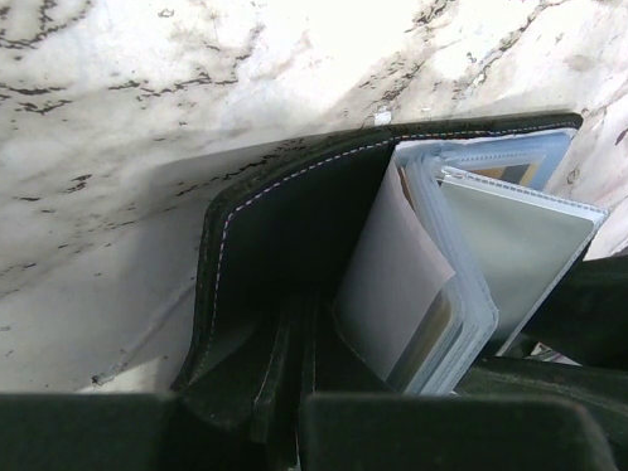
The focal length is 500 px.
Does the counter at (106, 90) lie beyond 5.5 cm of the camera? Yes.
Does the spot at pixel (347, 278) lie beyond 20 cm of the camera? No.
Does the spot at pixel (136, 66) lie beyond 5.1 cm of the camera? Yes.
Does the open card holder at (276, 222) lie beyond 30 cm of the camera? No.
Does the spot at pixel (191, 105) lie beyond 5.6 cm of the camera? Yes.
